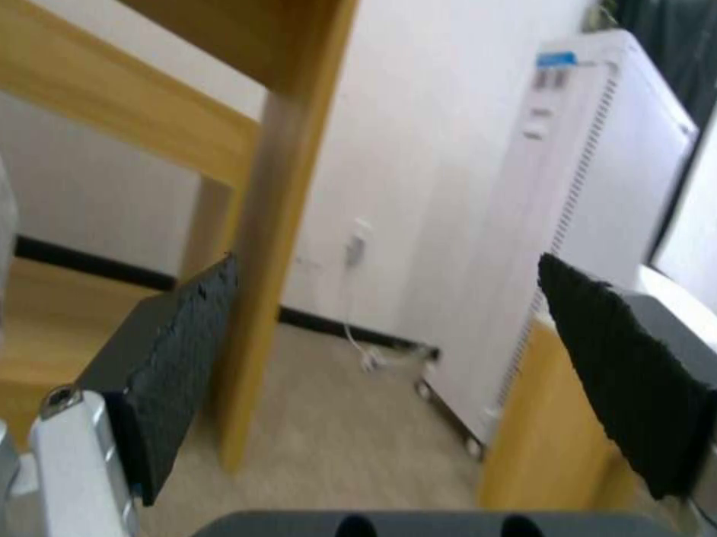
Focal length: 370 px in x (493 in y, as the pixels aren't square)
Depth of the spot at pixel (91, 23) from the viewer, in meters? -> Measured from the camera, the spot at pixel (91, 23) is 0.966 meters away.
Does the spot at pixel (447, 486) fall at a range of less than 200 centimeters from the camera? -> Yes.
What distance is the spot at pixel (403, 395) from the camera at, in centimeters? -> The spot at pixel (403, 395) has a depth from the camera of 134.9 centimeters.
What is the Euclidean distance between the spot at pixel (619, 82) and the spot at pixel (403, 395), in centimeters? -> Measured point to point, the spot at pixel (619, 82) and the spot at pixel (403, 395) are 97.9 centimeters apart.
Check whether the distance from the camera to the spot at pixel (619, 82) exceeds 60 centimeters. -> Yes.
